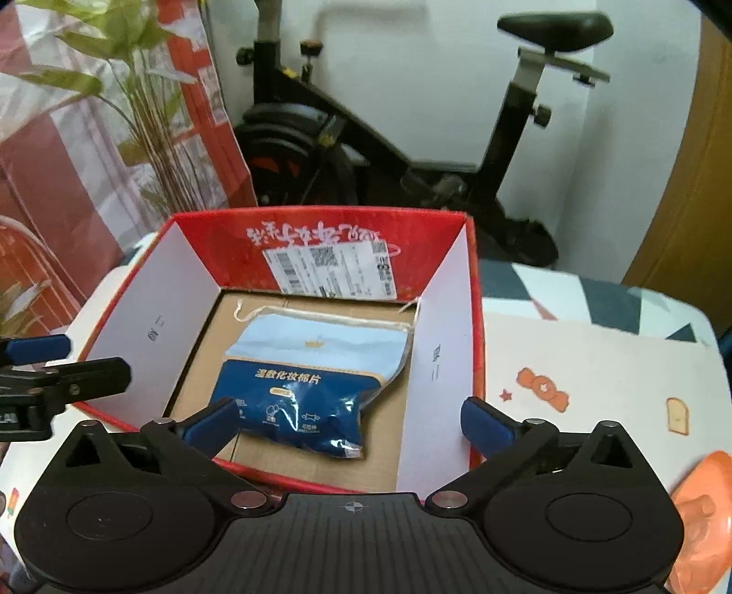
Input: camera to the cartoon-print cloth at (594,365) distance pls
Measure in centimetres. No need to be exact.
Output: 29 centimetres
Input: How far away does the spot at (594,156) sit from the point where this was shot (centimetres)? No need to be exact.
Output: 65 centimetres
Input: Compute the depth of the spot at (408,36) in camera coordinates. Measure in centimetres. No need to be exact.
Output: 68 centimetres
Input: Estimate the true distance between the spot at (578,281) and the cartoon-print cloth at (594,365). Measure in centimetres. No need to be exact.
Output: 13 centimetres
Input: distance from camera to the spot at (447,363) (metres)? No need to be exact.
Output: 0.23 metres
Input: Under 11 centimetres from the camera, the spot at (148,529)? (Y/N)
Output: Y
